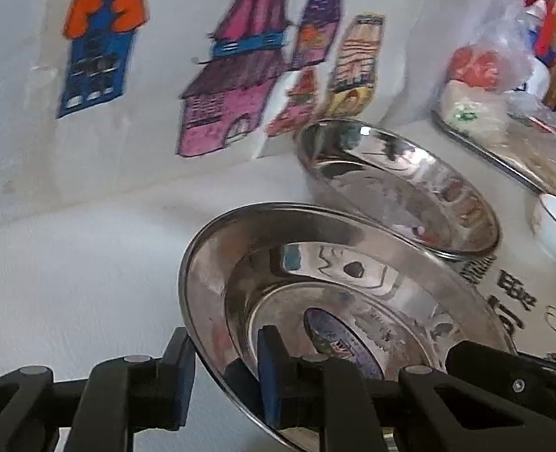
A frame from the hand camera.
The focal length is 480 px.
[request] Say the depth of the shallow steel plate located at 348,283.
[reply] 0.228 meters
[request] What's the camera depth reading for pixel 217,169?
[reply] 0.312 meters
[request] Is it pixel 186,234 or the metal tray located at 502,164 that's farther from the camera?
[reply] The metal tray located at 502,164
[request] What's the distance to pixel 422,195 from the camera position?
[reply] 0.365 meters
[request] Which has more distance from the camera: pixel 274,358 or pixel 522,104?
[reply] Pixel 522,104
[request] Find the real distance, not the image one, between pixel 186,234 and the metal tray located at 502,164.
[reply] 0.434 meters
